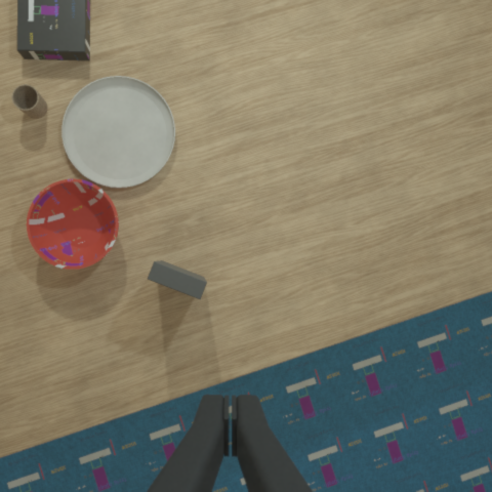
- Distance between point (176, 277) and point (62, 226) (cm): 21.7 cm
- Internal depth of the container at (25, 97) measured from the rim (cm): 3.8 cm
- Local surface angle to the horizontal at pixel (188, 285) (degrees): 0°
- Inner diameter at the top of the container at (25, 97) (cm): 3.2 cm
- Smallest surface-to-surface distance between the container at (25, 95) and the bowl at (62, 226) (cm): 10.5 cm
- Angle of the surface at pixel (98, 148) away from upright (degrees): 90°
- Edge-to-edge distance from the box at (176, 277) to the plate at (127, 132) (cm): 11.1 cm
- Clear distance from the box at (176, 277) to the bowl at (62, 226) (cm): 6.3 cm
